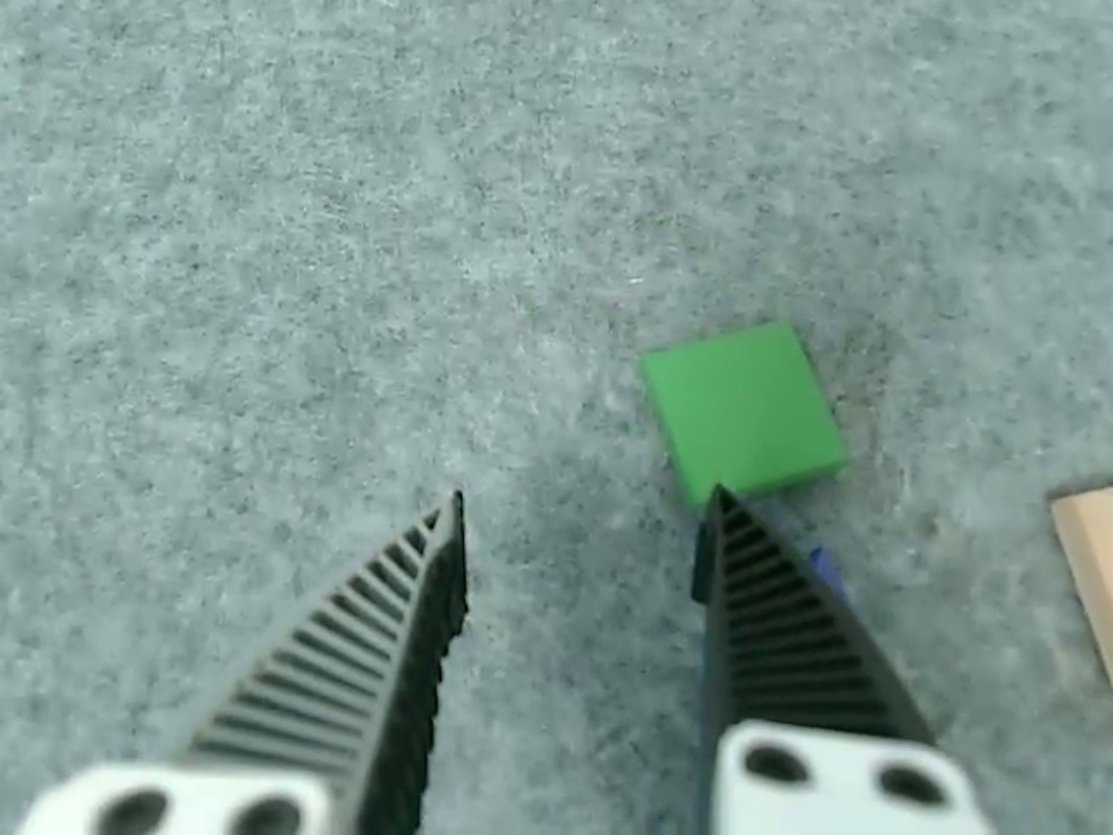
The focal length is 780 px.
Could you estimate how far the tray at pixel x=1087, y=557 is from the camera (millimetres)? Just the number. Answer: 162
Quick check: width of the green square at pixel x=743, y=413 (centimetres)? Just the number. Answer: 3.4
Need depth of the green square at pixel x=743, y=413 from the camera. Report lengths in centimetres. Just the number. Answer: 16.5
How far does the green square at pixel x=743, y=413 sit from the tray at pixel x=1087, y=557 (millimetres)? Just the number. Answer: 76
